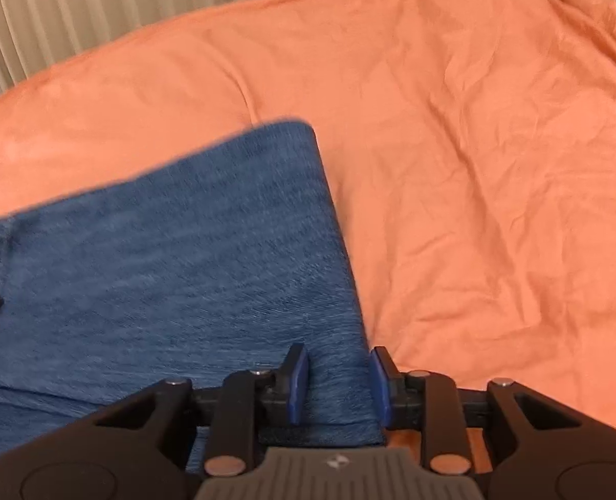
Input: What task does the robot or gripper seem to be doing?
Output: Folding or handling blue fabric
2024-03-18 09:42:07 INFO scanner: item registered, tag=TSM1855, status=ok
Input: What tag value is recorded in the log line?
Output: TSM1855
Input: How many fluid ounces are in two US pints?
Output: Two US pints is 32 US fluid ounces.
Input: Say the depth of pixel (521, 229).
Output: approx. 224 millimetres
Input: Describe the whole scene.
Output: A piece of dark blue fabric, which looks folded, lies on a wrinkled orange sheet. A dark two-fingered gripper with blue pads reaches in from the bottom edge. A pale, ridged surface shows in the top left corner.
Input: Now determine: pixel (268, 14) or the orange sheet near (498, 176), which is farther from the camera?
Output: pixel (268, 14)
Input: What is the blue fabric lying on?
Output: An orange sheet
Input: Estimate the distance from the camera to pixel (68, 149).
Output: approx. 409 millimetres
